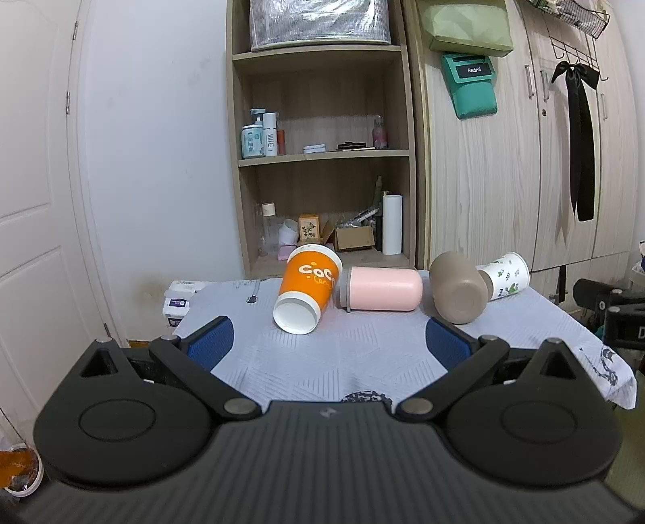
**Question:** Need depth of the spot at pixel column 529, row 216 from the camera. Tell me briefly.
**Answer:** 749 mm from the camera.

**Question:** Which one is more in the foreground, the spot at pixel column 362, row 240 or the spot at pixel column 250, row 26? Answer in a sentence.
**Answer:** The spot at pixel column 250, row 26 is closest.

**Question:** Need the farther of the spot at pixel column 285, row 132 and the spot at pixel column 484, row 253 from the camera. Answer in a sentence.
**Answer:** That's the spot at pixel column 285, row 132.

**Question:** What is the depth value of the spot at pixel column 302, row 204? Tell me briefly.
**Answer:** Close to 1059 mm.

